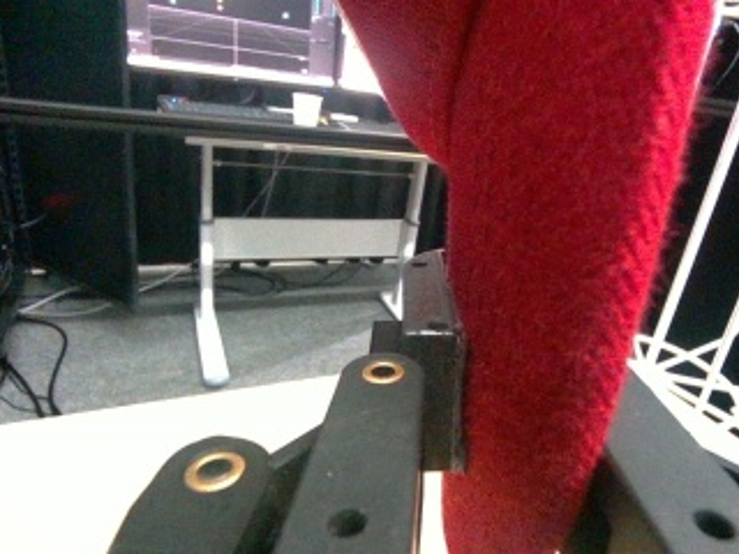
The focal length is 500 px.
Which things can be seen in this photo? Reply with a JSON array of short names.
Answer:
["red fuzzy fabric item", "black gripper", "desk", "monitor", "keyboard", "cup", "cables", "carpet", "white wire rack", "white tabletop"]
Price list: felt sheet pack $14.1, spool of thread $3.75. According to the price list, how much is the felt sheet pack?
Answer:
$14.1
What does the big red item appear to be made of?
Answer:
It appears to be made of soft, fuzzy fabric.
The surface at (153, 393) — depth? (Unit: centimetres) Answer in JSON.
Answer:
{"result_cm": 143}
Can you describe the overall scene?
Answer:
A dark robot gripper is around a fuzzy red item above a white surface. Behind it is a desk with a lit screen, a keyboard and a cup, standing on grey carpet with loose cables. Dark curtains or panels line the background, and a white wire frame is at the right.
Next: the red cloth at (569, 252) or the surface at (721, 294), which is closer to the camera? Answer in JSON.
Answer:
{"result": "red cloth at (569, 252)"}
